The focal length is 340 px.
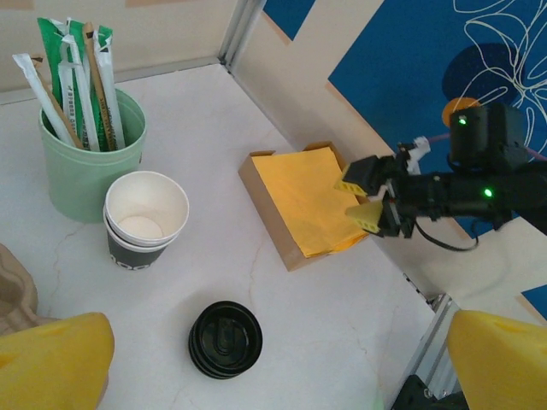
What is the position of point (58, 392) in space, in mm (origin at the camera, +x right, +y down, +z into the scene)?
(-48, 42, 74)

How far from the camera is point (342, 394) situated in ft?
1.607

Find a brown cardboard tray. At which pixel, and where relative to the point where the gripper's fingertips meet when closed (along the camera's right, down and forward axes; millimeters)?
(272, 214), offset (-5, -18, 463)

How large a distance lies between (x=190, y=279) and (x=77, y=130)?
239 mm

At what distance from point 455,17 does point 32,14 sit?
0.610 metres

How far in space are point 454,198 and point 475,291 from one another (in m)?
0.377

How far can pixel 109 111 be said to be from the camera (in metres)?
0.387

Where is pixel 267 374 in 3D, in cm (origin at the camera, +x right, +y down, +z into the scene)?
(-0.8, 23.3, 45.7)

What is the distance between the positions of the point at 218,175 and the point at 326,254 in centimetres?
23.6

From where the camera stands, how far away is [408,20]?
54.5 centimetres

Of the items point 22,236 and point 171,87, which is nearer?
point 22,236

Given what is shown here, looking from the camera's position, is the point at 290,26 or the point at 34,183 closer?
the point at 34,183

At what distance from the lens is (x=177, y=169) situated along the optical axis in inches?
22.17

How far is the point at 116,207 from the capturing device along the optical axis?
0.387 meters

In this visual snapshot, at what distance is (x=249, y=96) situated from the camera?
75.9 cm

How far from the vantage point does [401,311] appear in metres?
0.622

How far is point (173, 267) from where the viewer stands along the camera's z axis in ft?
1.559

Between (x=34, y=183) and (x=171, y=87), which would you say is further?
(x=171, y=87)
